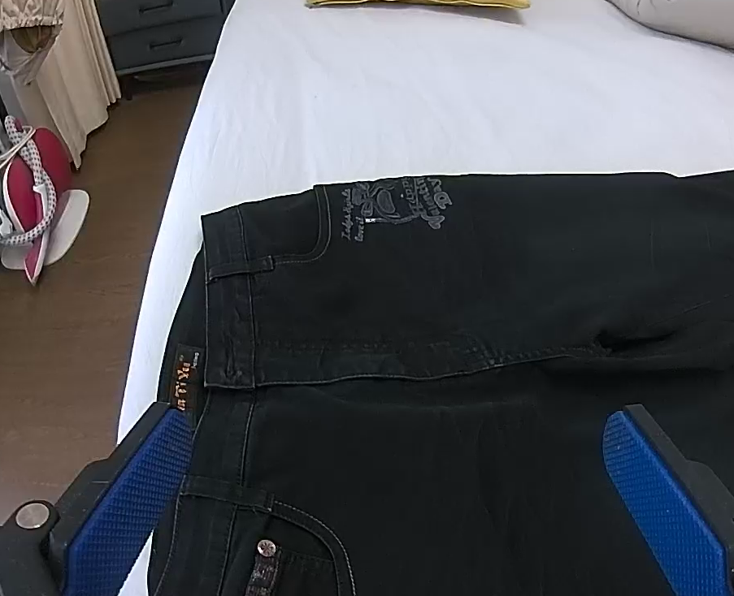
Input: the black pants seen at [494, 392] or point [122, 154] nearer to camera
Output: The black pants seen at [494, 392] is in front.
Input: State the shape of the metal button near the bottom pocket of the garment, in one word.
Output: Round
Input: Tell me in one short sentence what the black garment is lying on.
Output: The black pants are lying on the bed with the white sheet.
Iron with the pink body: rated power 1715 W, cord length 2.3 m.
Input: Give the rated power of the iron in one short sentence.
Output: The iron's rated power is 1715 W.
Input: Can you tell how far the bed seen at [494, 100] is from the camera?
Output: Its depth is about 72.0 cm.
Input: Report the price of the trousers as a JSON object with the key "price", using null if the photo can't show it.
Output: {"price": null}
